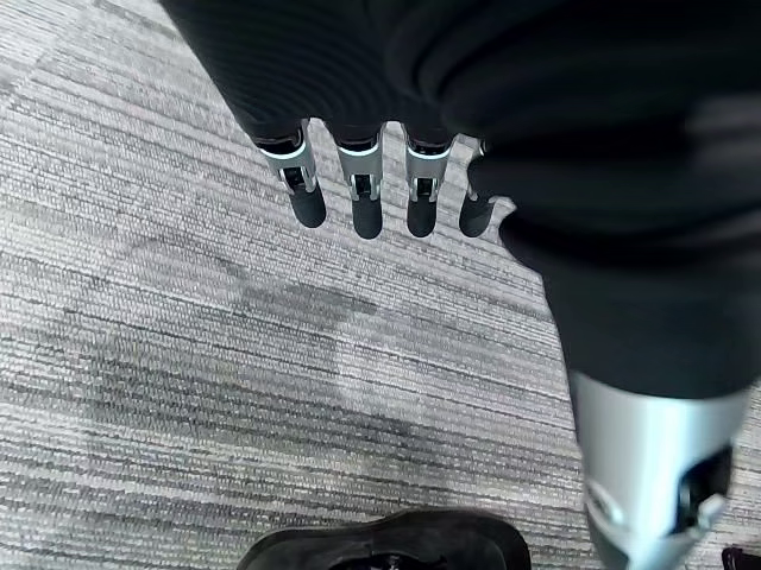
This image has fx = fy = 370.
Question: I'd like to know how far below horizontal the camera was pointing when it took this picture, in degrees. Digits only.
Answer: 59

